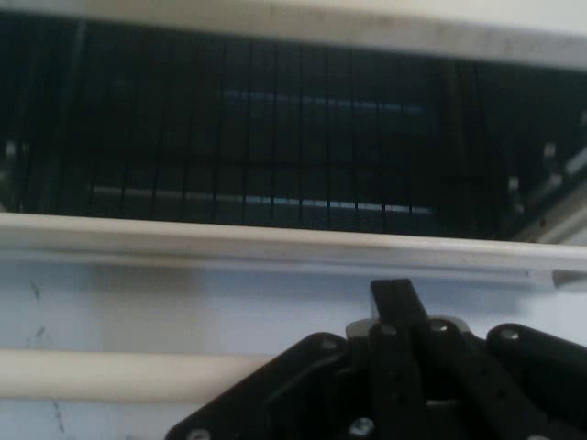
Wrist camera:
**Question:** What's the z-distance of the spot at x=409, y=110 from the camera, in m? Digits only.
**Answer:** 0.534

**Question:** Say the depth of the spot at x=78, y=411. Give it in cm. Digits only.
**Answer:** 40.9

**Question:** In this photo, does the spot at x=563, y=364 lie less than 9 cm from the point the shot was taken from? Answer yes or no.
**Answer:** No.

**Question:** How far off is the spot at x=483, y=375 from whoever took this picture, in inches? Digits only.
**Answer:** 4.4

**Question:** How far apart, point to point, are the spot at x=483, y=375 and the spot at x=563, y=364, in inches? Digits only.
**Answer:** 1.0

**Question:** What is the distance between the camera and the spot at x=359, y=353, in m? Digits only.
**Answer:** 0.135

